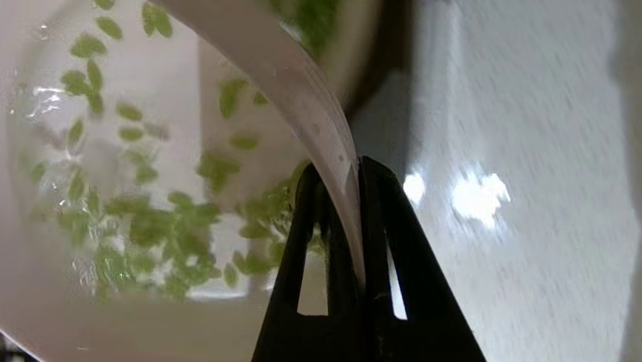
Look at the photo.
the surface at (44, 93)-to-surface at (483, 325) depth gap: 22.9 cm
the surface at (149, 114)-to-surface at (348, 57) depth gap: 21.0 cm
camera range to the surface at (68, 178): 18.2 cm
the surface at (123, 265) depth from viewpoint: 19.0 cm
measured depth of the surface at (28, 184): 17.8 cm
